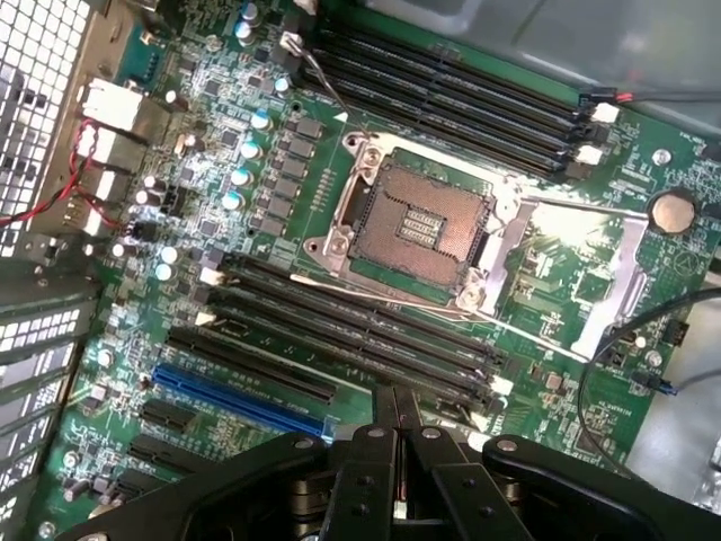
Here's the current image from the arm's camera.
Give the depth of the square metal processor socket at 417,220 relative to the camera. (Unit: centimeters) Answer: Approx. 22.2 cm.
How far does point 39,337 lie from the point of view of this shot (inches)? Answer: Approx. 7.6 in.
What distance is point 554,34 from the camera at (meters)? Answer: Approx. 0.185 m.
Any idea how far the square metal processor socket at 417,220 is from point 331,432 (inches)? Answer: Approx. 4.5 in.
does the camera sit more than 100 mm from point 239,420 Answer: Yes.
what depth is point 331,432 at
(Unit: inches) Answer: Approx. 8.8 in.
